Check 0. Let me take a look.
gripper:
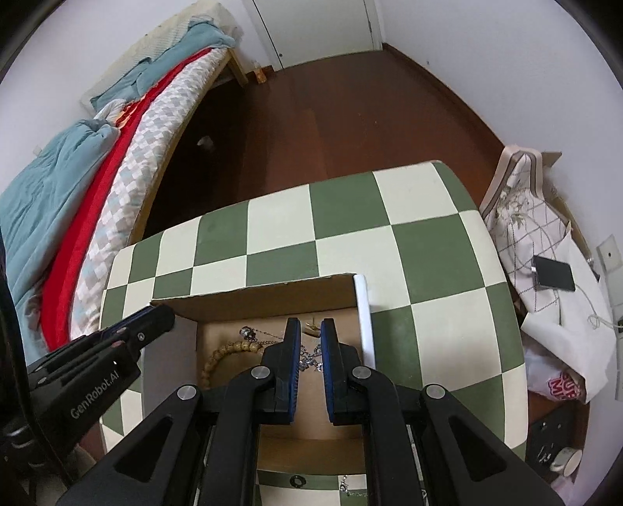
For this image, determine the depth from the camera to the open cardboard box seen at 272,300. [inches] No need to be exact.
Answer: approx. 7 inches
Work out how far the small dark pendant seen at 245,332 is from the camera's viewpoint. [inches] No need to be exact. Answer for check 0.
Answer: approx. 8 inches
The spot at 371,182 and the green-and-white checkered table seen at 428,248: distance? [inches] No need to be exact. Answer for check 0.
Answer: approx. 4 inches
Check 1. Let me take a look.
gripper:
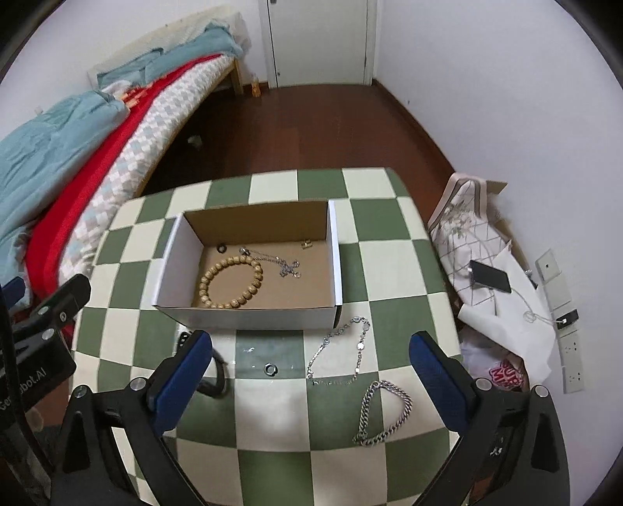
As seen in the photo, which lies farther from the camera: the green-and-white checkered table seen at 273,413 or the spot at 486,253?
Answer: the spot at 486,253
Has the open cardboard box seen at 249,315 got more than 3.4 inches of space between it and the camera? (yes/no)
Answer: yes
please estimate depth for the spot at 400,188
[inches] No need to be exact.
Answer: approx. 14 inches
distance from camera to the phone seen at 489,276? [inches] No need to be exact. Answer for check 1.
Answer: approx. 21 inches
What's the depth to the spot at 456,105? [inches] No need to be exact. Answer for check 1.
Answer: approx. 31 inches
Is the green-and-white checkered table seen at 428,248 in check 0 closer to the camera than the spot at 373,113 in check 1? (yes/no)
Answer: yes
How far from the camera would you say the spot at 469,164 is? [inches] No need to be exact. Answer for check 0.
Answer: approx. 29 inches
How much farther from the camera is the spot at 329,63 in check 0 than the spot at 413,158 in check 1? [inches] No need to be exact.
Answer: 10 inches
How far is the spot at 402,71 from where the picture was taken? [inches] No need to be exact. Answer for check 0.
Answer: approx. 44 inches
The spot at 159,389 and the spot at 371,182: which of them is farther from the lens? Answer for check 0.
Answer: the spot at 371,182
